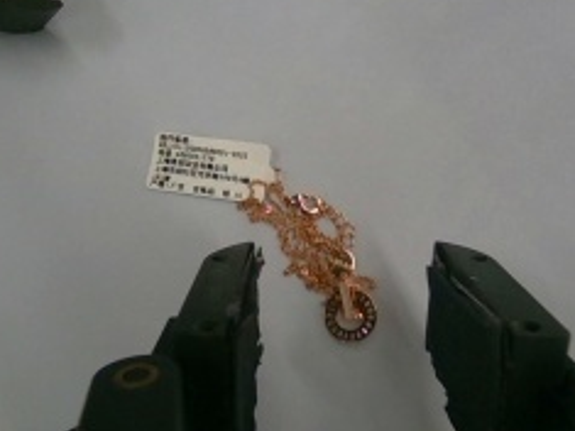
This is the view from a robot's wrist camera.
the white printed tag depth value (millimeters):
133
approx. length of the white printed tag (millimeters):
32
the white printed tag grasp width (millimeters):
15
